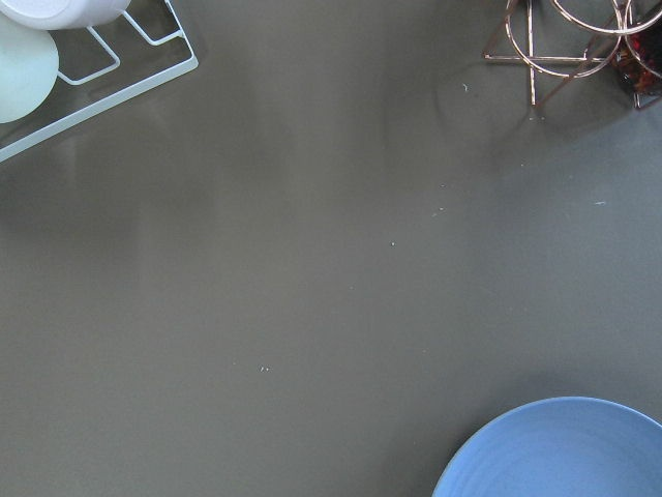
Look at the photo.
1. Point to the empty blue-grey plate. It may not be in the frame, in which case answer 'unknown'.
(559, 450)
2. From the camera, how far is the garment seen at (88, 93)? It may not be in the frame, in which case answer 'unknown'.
unknown
3. Tell me how far it is between the spot at pixel (47, 177) and the spot at pixel (494, 274).
Around 0.371 m.
